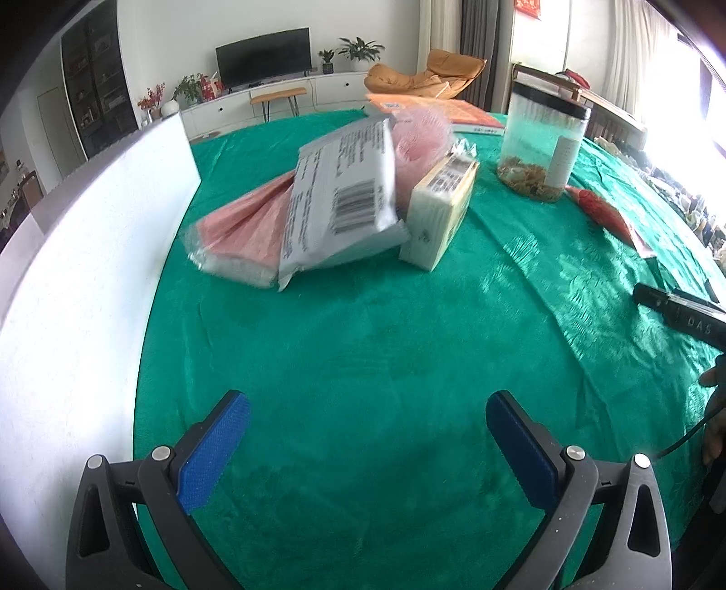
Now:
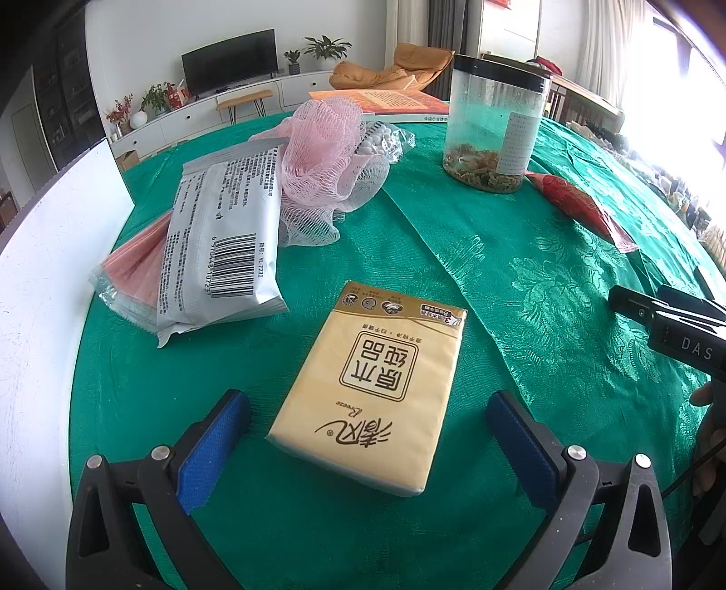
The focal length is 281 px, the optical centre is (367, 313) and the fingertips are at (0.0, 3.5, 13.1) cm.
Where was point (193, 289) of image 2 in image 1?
[318, 230]
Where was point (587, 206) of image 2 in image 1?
[615, 218]
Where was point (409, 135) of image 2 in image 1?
[471, 145]
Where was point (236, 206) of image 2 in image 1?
[353, 164]
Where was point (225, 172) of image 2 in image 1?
[340, 144]
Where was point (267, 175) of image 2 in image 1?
[378, 139]
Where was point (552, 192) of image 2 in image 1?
[587, 204]
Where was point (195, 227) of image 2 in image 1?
[317, 186]
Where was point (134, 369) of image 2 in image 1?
[233, 320]
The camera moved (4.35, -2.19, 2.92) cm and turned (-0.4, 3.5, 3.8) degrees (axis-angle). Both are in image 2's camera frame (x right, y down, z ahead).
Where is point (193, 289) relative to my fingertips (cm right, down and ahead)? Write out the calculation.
In image 1: (318, 230)
Lens distortion: too large to triangulate
Estimated depth ≈ 11.4 cm
Right of the camera ≈ -8.2 cm
Down from the camera ≈ -1.1 cm
Offset = (right, down, depth) - fingertips = (-8.2, -1.1, 11.4) - (0.0, 3.5, 13.1) = (-8.2, -4.6, -1.7) cm
Between the fingers? no
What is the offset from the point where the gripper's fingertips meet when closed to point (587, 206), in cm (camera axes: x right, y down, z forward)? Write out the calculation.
In image 1: (615, 218)
Lens distortion: too large to triangulate
Estimated depth ≈ 16.1 cm
Right of the camera ≈ 17.6 cm
Down from the camera ≈ -8.6 cm
Offset = (right, down, depth) - fingertips = (17.6, -8.6, 16.1) - (0.0, 3.5, 13.1) = (17.6, -12.1, 3.0) cm
Between the fingers? no
